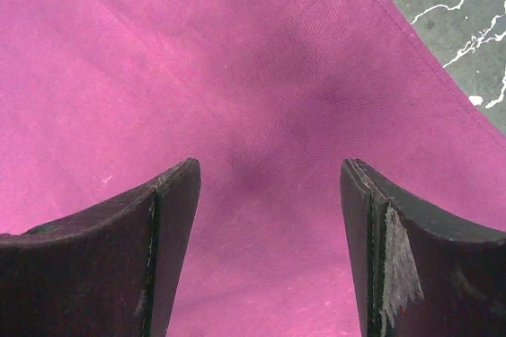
sideways move to the purple cloth at (217, 35):
Left by 2.8 centimetres.
approach-axis distance from the jaw tips to the purple cloth at (217, 35):
7.2 centimetres.
